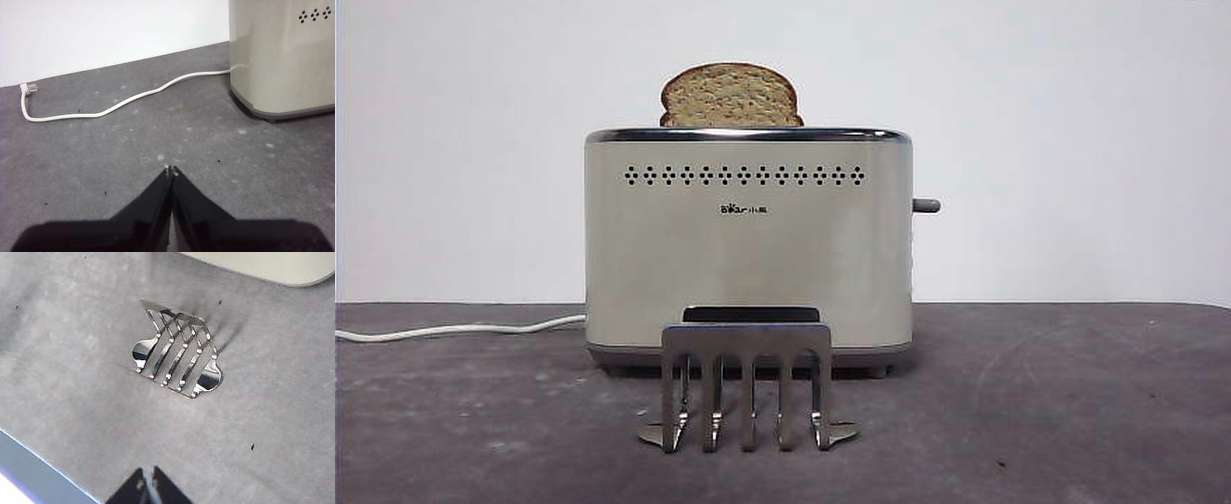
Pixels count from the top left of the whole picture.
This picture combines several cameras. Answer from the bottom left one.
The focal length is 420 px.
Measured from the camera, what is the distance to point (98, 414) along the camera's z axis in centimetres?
48.7

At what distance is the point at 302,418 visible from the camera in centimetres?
39.9

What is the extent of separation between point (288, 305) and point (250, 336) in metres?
0.049

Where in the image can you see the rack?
[177, 353]

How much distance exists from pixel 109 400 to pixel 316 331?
0.768 feet

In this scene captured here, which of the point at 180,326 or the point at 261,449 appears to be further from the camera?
the point at 180,326

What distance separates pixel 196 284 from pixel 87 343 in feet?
0.505

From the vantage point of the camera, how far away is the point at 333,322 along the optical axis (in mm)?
419

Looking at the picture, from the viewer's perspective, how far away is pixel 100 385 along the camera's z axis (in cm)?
50.1

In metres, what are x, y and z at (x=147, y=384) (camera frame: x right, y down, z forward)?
(-0.023, 0.007, 0.476)

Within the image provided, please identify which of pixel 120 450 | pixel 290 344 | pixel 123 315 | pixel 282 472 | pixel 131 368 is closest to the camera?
pixel 282 472

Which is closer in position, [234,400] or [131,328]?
[234,400]

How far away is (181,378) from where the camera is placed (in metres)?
0.461

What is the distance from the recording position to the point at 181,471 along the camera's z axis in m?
0.426

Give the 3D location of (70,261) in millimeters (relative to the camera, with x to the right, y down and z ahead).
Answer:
(-136, -162, 591)

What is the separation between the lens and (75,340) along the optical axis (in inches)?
21.25

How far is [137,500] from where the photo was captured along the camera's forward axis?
0.103m

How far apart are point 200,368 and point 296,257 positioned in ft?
0.470
